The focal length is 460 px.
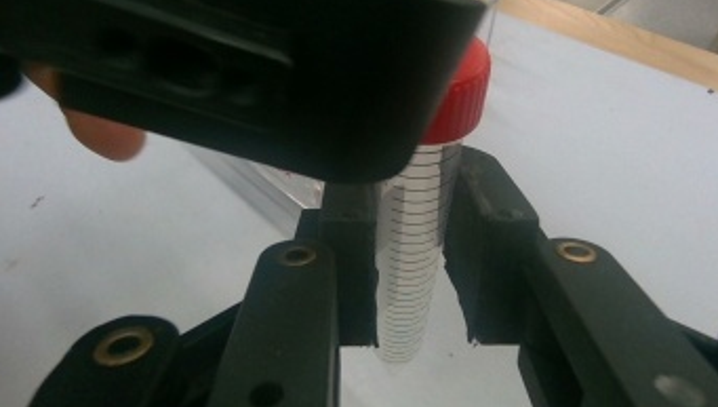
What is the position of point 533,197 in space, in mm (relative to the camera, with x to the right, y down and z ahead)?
(98, -4, 254)

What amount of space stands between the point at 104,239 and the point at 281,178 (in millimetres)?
95

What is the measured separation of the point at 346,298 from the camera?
79mm

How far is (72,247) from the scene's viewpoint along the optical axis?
0.24 meters

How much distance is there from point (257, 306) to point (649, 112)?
32.7 centimetres

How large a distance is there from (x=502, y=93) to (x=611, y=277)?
273 millimetres

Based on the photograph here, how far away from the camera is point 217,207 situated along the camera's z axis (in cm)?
25.3

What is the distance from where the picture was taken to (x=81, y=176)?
271mm

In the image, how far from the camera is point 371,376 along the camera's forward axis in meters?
0.19

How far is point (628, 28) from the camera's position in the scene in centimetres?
41.4

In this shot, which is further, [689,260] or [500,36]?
[500,36]

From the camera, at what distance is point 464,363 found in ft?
0.64

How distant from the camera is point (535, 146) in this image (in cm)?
28.0

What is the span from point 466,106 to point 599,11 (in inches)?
83.25

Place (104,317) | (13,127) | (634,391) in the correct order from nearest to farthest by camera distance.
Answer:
(634,391)
(104,317)
(13,127)

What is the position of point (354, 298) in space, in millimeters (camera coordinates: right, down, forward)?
(-1, 16, 80)

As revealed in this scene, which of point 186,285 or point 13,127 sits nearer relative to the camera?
point 186,285
